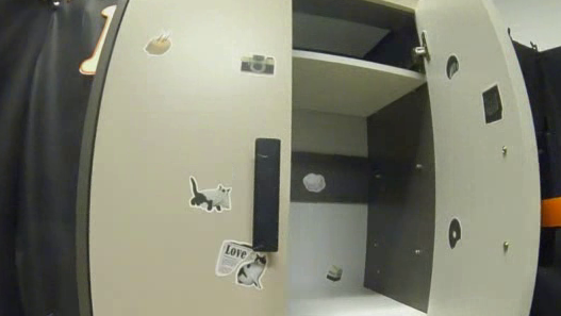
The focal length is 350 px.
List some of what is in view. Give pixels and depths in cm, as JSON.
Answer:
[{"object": "white shoe cabinet", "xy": [181, 190], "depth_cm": 38.4}, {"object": "black vertical handle", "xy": [266, 194], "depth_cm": 37.2}]

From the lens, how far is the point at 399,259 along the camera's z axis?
0.575 metres

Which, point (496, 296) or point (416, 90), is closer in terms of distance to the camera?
point (496, 296)

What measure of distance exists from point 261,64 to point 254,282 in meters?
0.318

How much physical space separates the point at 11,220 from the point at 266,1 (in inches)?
31.55

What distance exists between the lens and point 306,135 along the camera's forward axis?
2.478 feet

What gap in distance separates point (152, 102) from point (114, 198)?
14.1 cm

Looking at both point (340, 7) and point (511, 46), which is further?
point (340, 7)

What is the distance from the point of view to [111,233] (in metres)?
0.357

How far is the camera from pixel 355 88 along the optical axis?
0.606 m

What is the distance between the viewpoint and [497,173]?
1.119ft

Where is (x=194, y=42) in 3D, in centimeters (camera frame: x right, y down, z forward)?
(-11.3, -18.5, 43.3)

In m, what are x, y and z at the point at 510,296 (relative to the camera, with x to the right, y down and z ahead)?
(0.261, 0.156, 0.286)

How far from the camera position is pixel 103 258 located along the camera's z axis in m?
0.348

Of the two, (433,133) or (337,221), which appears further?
(337,221)

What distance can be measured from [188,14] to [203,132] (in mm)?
213

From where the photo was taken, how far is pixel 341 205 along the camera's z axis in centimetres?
74.0

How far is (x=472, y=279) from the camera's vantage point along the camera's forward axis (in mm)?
358
